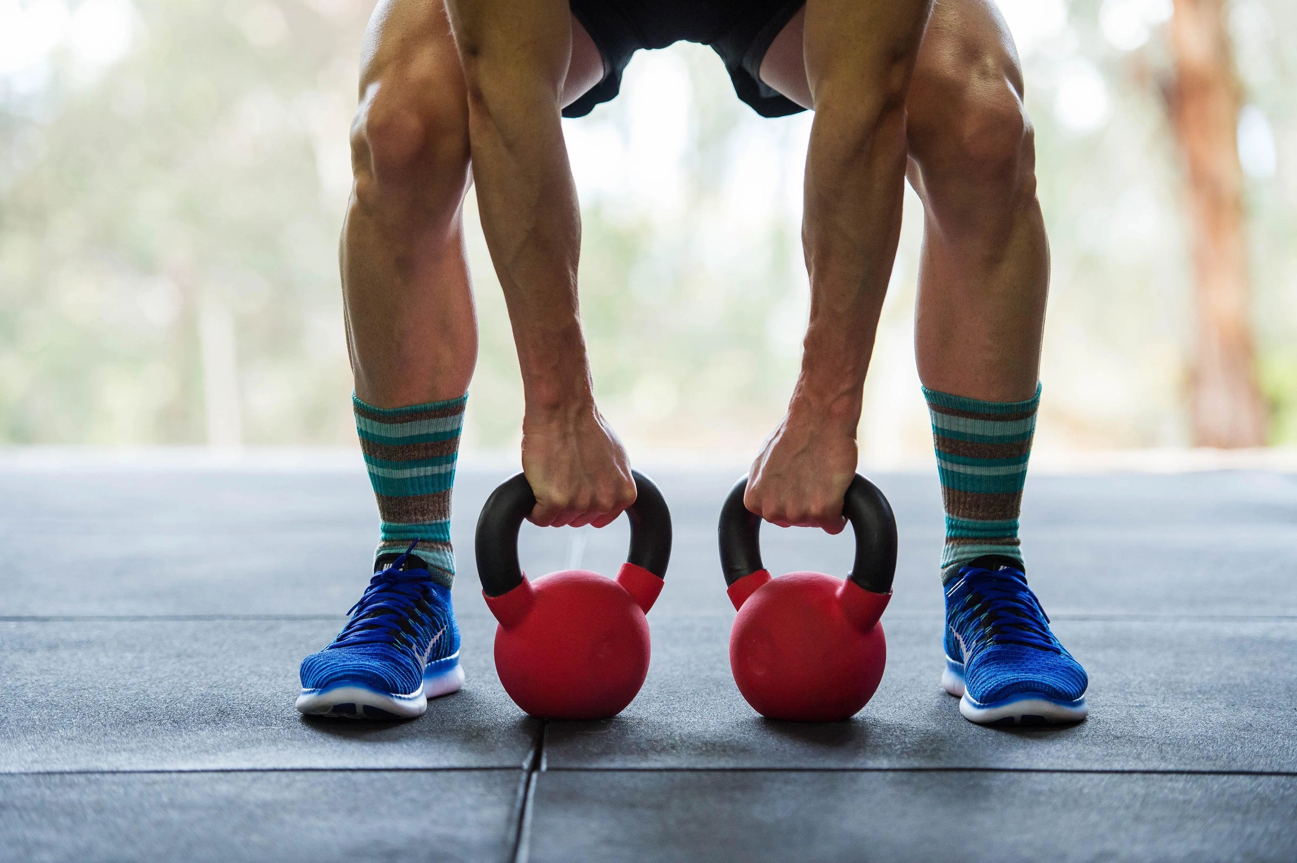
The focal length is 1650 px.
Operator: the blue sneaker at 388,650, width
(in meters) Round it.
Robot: 0.1 m
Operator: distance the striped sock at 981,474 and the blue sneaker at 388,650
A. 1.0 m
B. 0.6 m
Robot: B. 0.6 m
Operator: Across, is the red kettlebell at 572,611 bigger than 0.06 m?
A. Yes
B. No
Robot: A. Yes
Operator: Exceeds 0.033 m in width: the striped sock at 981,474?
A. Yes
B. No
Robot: A. Yes
